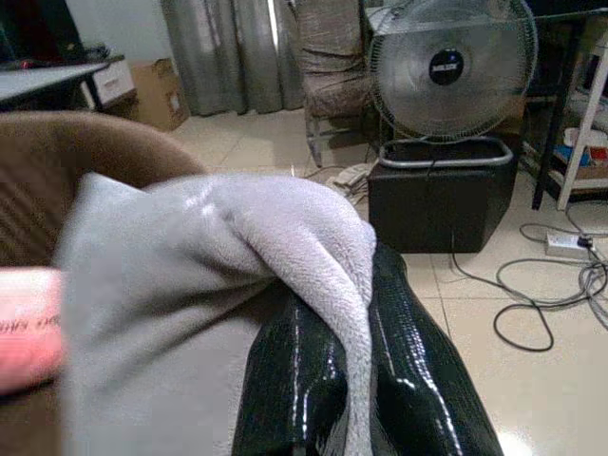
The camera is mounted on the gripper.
[request] Find which of the spot at 145,357 and the spot at 570,41 lies farther from the camera. Tell me briefly.
[reply] The spot at 570,41, it's more distant.
[request] which is deeper the spot at 376,294 or the spot at 463,51
Tell me briefly.
[reply] The more distant is the spot at 463,51.
[request] Find the distance between the spot at 260,381 and the camera. Tell me briefly.
[reply] Its depth is about 2.4 in.
[request] How far off is the spot at 106,403 from the spot at 376,294? Tell me briefly.
[reply] Best guess: 3.5 in.
[request] how far is the spot at 304,332 from the spot at 570,41 in real life
Tell me briefly.
[reply] Around 58.0 in.
[request] Based on this photo, what's the distance between the spot at 463,51 and the spot at 145,357? Tell me briefly.
[reply] approx 45.8 in
[request] Which one is farther, camera-wise: the spot at 304,332 or the spot at 106,403? Tell me briefly.
[reply] The spot at 106,403 lies farther out.
